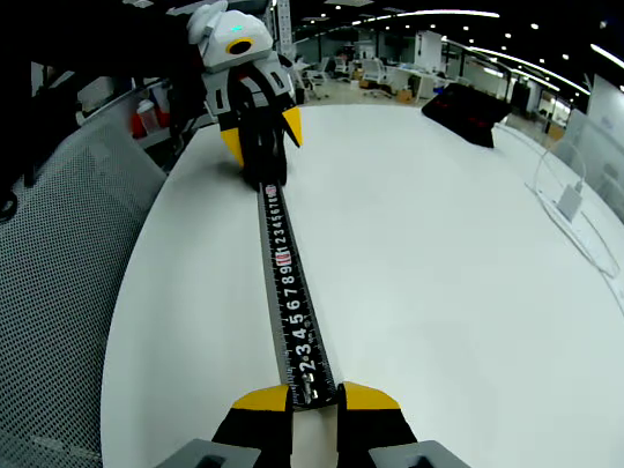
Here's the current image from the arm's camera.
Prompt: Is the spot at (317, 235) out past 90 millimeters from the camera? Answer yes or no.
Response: Yes

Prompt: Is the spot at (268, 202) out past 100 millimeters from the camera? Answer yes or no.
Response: Yes

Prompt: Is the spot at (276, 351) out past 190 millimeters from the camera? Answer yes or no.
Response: No

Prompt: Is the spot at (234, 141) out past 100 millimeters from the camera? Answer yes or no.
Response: Yes

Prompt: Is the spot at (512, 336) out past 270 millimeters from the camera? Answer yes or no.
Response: No

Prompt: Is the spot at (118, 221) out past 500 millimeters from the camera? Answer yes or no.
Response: No

